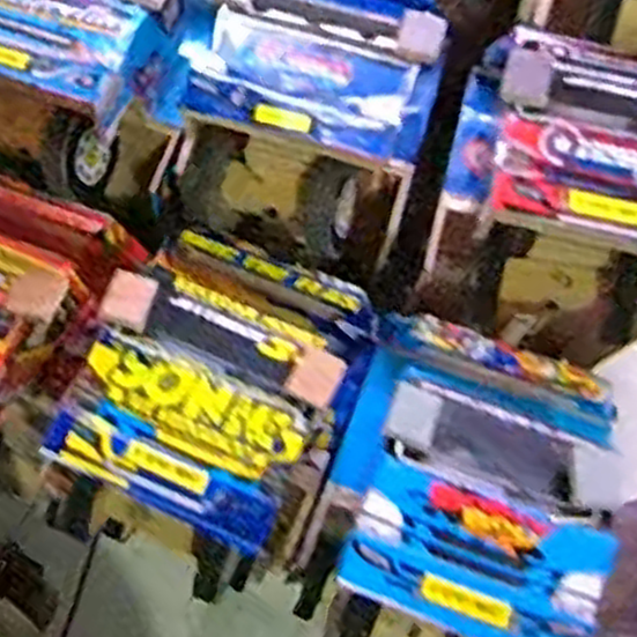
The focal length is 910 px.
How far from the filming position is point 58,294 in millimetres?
390

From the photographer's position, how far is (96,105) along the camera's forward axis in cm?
42.4

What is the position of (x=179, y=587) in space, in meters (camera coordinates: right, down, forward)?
(-0.103, 0.201, 0.672)

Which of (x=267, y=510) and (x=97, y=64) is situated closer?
(x=267, y=510)

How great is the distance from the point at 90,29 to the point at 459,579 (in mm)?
301

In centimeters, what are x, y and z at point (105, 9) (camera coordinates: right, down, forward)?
(-10.3, -14.9, 43.7)

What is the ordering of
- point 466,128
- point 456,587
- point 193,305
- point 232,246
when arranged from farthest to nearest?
point 466,128 > point 232,246 > point 193,305 > point 456,587

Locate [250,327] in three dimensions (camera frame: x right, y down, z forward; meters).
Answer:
(-0.031, 0.004, 0.415)

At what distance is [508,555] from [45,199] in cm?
27.9

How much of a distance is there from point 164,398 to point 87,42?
0.581 feet

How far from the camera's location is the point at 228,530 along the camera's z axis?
365 millimetres

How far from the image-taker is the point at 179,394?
38.6cm

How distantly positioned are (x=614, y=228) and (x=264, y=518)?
0.20 meters

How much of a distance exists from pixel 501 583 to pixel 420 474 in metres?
0.05

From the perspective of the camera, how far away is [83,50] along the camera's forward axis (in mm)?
428

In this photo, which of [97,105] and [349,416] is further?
[349,416]

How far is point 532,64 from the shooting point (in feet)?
1.43

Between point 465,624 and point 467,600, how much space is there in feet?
0.03

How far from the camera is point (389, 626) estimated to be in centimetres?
66.5

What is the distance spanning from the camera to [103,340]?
15.35 inches

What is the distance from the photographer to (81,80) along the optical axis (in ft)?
1.36

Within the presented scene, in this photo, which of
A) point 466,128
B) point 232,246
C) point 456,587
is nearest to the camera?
point 456,587

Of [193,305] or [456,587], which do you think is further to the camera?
[193,305]
